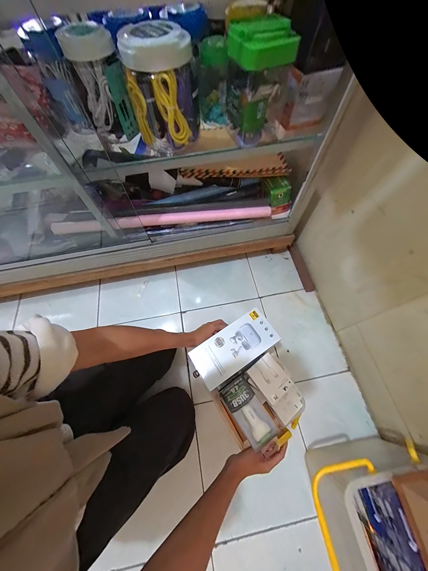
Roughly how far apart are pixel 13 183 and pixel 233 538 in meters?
0.969

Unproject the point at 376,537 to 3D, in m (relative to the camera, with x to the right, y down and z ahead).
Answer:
(0.314, 0.488, 0.383)

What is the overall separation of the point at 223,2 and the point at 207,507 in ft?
3.254

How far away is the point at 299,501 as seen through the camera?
1.685ft

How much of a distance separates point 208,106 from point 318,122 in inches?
10.66

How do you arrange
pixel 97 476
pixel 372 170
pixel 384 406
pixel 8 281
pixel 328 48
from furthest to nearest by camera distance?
pixel 8 281, pixel 384 406, pixel 372 170, pixel 328 48, pixel 97 476

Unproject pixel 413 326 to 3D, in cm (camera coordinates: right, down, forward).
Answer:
(43.6, 8.9, 43.2)

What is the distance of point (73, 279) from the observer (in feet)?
2.248

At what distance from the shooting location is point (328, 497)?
0.483 metres

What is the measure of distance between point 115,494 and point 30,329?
1.201ft

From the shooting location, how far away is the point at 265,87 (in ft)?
1.235

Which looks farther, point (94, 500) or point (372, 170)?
point (372, 170)

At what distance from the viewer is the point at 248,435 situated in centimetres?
38.8

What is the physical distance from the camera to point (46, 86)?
0.461 m

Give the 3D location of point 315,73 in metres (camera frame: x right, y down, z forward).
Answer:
(0.201, -0.419, 0.392)

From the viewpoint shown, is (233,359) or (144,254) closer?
(233,359)

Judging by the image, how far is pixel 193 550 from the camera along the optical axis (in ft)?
0.937

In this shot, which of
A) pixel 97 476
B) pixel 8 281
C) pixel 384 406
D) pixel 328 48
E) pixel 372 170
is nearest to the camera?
pixel 97 476

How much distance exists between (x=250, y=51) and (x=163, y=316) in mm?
681

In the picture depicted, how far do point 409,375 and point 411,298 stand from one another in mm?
194

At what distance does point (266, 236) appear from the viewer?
703mm

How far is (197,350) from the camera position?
0.417 metres

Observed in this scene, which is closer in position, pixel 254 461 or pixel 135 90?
pixel 135 90
